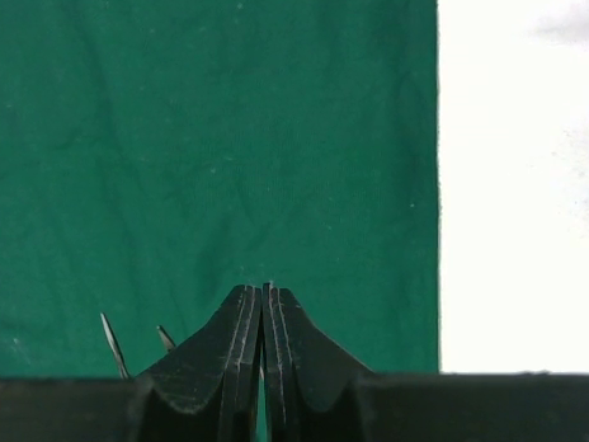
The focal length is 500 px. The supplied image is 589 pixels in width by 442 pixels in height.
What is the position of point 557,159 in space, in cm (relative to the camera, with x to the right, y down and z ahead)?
(11.9, -2.8, 23.4)

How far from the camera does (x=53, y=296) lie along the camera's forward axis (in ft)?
1.340

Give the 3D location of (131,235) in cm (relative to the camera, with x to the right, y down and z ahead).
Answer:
(-11.4, 1.0, 34.3)

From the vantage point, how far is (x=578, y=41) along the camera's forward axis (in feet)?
0.691

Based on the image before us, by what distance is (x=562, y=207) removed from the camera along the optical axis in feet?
0.797

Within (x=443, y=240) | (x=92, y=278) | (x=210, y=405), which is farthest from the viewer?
(x=92, y=278)

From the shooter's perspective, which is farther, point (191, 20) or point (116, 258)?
point (116, 258)

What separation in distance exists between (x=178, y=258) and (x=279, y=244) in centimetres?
7.9

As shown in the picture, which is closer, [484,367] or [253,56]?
[253,56]

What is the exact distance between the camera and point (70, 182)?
340 millimetres

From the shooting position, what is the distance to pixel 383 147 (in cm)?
25.6

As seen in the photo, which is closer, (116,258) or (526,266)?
(526,266)

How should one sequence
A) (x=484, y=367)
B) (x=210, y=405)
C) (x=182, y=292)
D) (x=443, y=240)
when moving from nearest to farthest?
(x=210, y=405)
(x=443, y=240)
(x=484, y=367)
(x=182, y=292)

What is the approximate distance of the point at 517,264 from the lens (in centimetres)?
26.4

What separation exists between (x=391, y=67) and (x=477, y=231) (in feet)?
0.311

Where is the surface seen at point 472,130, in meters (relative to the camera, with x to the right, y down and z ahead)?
(0.083, -0.043, 0.240)

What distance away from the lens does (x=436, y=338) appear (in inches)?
11.74

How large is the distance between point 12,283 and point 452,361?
36.3 centimetres

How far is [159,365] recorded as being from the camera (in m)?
0.084

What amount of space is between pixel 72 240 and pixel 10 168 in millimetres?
69

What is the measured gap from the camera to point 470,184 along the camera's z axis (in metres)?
0.253

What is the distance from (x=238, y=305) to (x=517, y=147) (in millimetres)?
173

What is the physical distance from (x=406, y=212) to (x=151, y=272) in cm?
18.7
